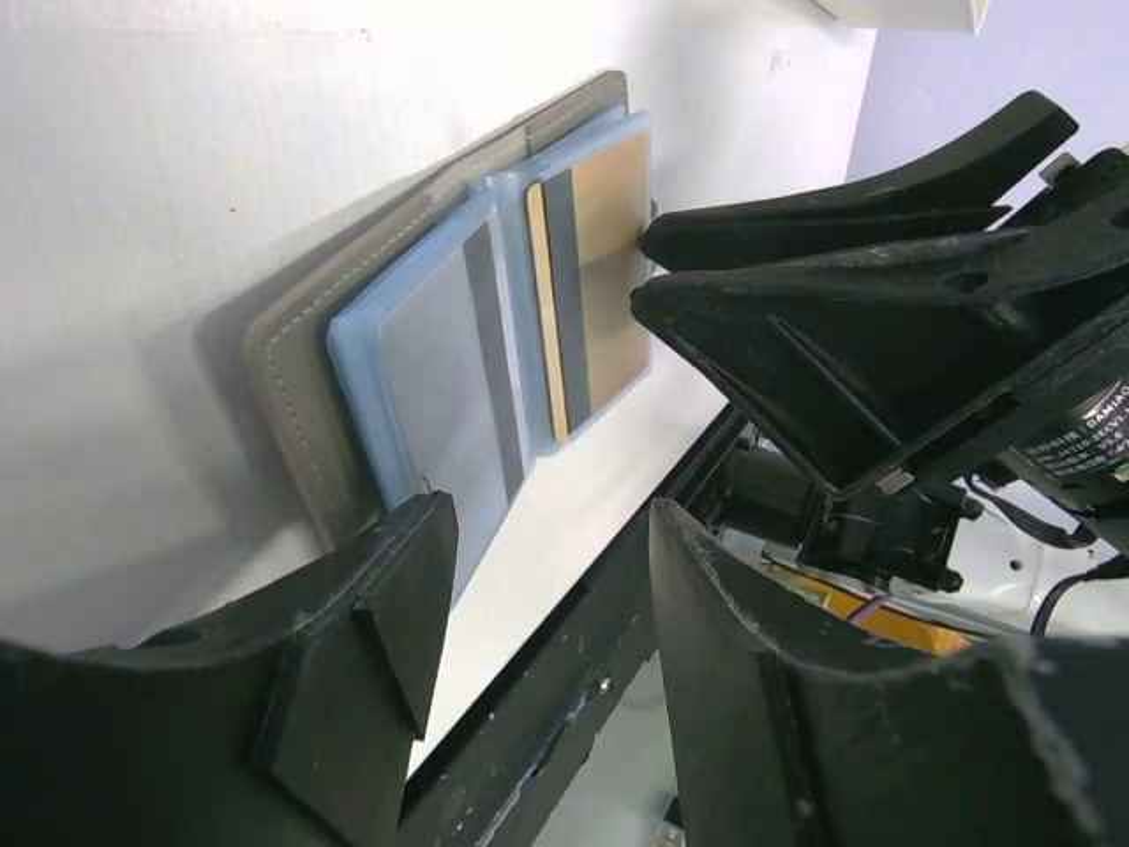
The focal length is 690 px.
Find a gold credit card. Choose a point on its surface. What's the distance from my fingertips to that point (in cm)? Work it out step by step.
Where the fingertips would meet: pixel (550, 505), depth ≈ 15.0 cm
Gold credit card: pixel (590, 212), depth ≈ 19.8 cm
Forward = object depth - fingertip depth = 19.8 - 15.0 = 4.8 cm
Right of the fingertips ≈ 1.0 cm
Down from the fingertips ≈ -7.9 cm
Total distance = sqrt(forward^2 + right^2 + down^2) = sqrt(4.8^2 + 1.0^2 + (-7.9)^2) = 9.3 cm
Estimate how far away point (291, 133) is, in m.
0.122
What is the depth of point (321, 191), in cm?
13.1
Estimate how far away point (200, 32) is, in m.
0.103
